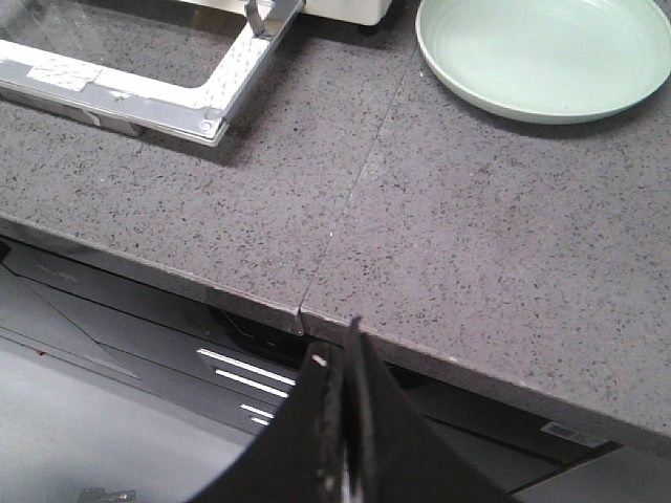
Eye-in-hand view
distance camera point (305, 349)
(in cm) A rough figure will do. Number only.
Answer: 43
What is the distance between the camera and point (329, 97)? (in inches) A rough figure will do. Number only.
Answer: 16
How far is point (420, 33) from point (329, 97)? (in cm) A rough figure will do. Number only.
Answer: 9
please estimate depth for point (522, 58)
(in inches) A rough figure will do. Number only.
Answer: 17
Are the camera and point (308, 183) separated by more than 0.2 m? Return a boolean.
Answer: True
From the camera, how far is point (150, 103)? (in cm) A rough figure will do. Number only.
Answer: 37
